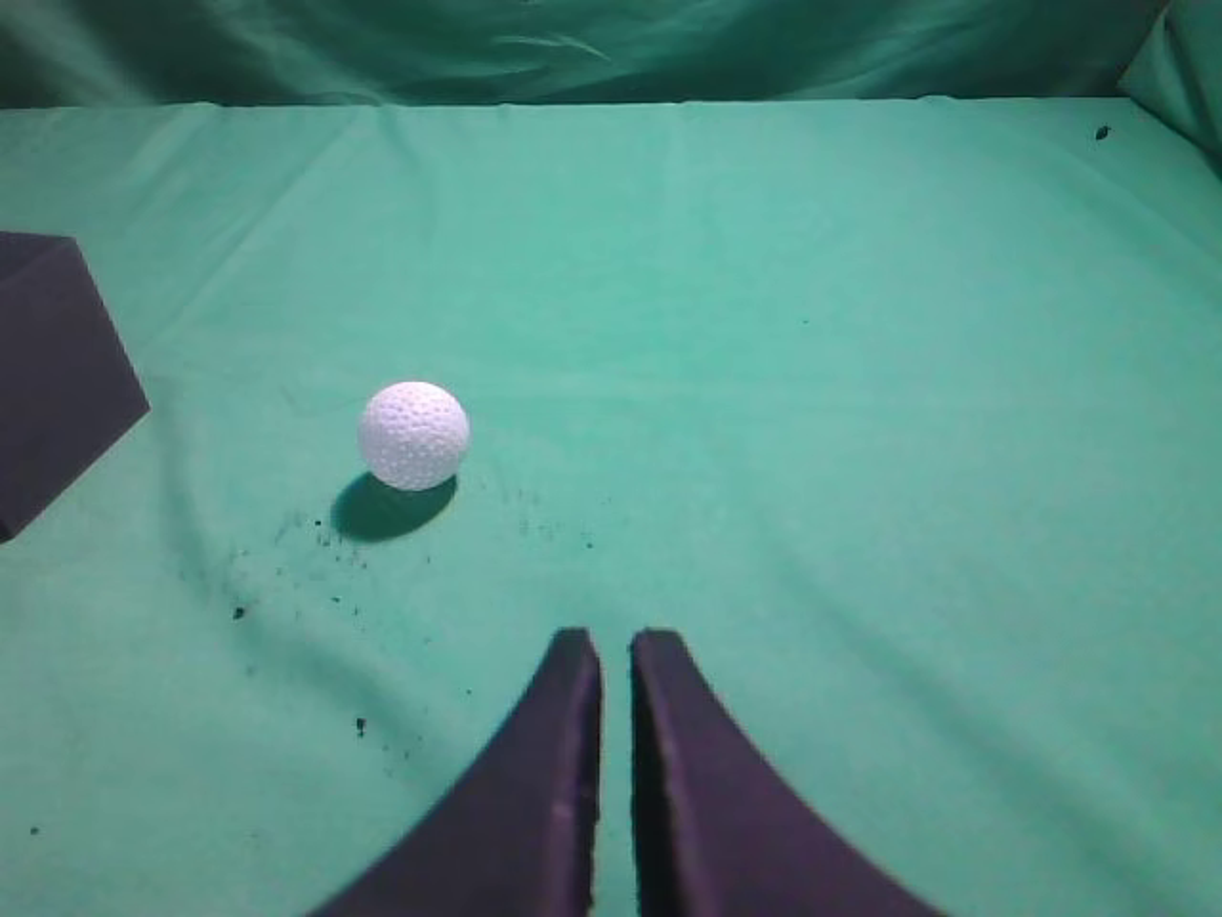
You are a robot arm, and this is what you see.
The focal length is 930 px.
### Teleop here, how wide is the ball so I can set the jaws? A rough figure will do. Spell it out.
Four centimetres

